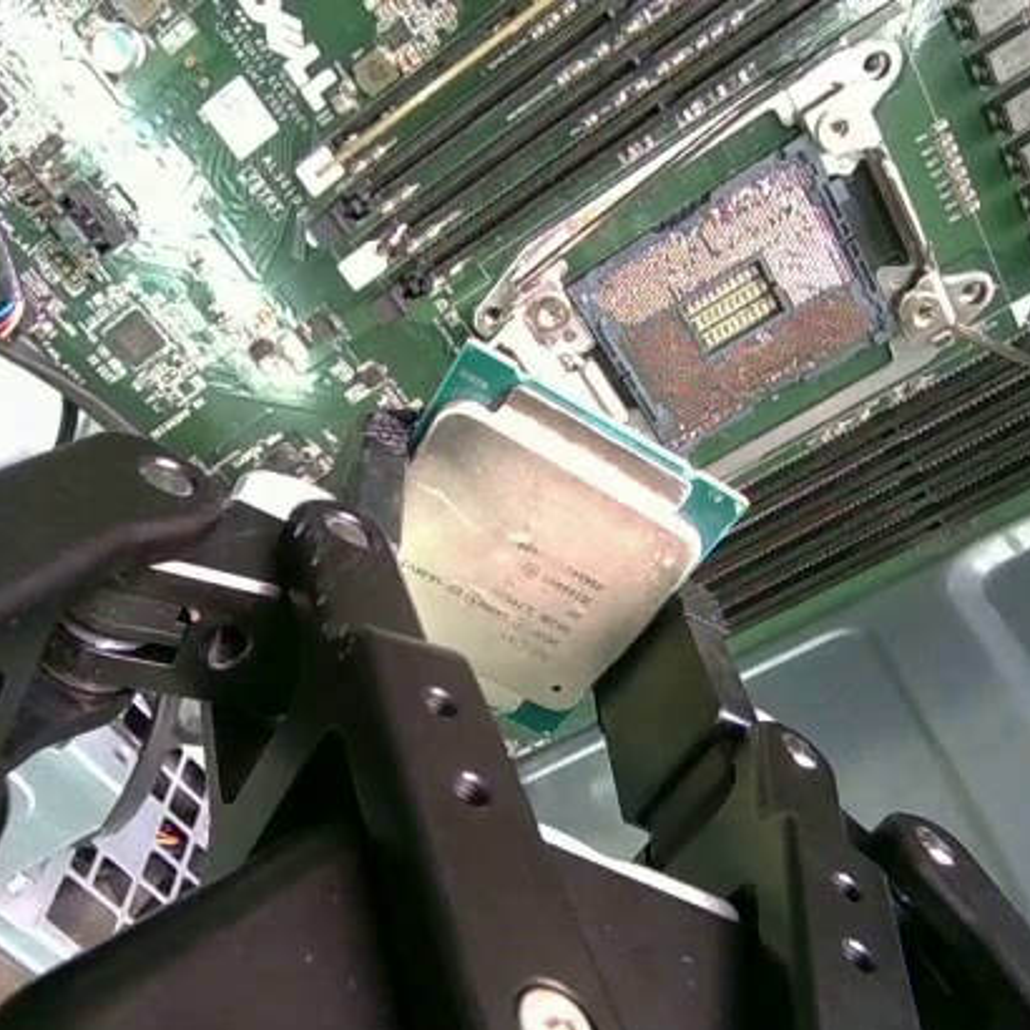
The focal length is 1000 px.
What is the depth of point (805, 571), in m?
0.264
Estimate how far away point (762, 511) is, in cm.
25.6
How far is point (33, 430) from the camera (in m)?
0.265
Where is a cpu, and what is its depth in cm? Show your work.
Location: (538, 566)
Edges: (405, 471), (650, 619)
Size in the image = √((650 - 405)² + (619 - 471)²) = 286 px
True size ≈ 4.2 cm
Depth = focal length × true size / size in the image = 1000 × 4.2 / 286 = 14.7 cm
